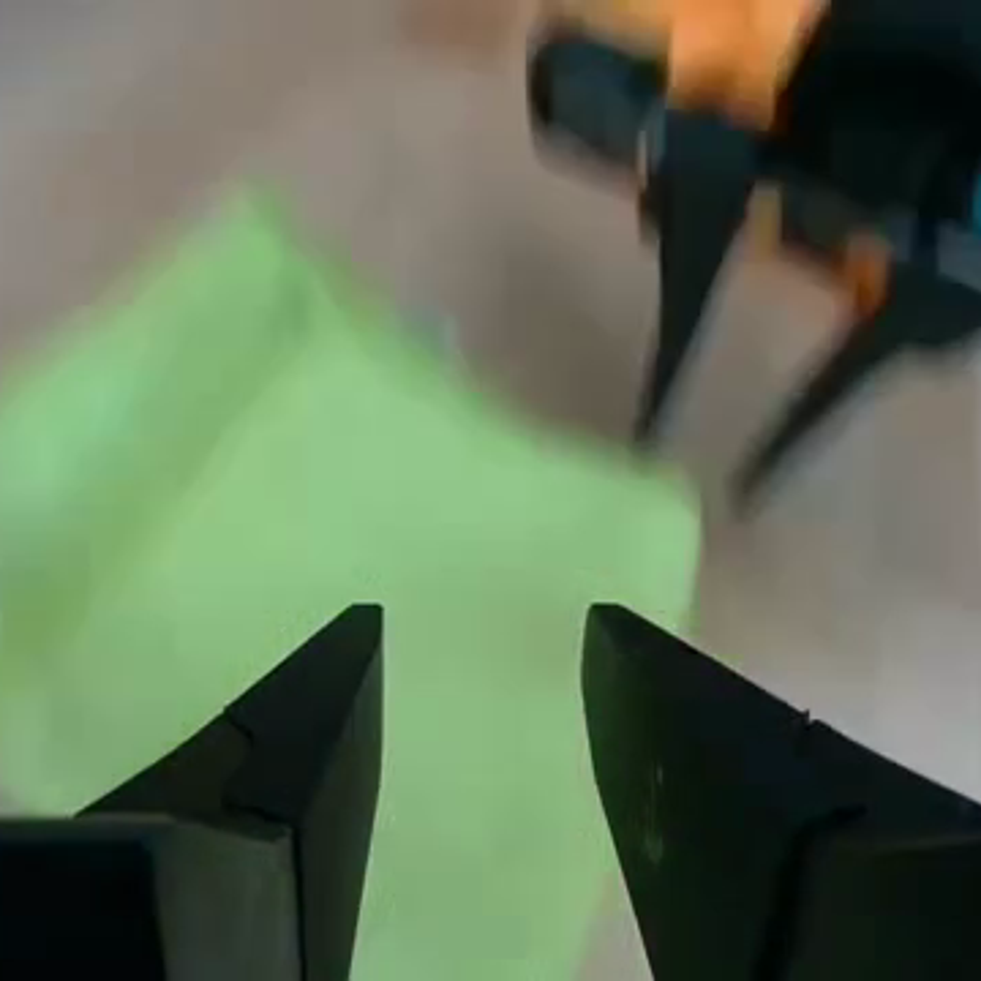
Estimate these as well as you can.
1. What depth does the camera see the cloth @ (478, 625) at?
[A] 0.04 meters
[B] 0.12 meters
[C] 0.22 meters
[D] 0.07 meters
[C]
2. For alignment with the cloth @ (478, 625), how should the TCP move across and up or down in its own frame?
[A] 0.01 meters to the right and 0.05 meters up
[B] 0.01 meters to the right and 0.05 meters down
[B]
